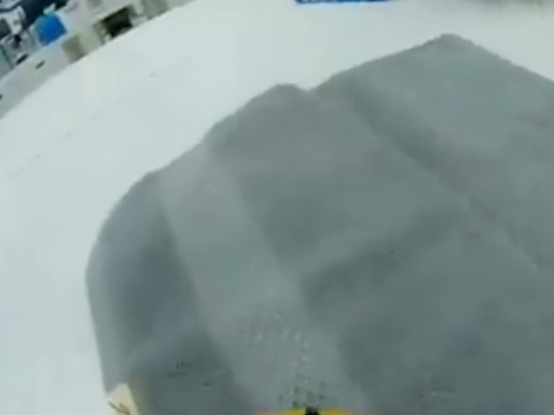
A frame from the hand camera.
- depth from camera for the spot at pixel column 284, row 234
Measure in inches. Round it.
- Its depth is about 7 inches.
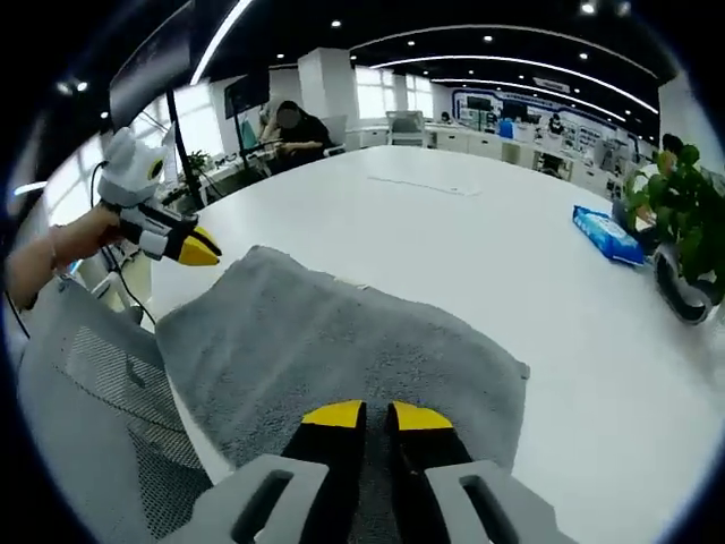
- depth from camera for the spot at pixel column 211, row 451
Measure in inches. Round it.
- Its depth is about 5 inches.
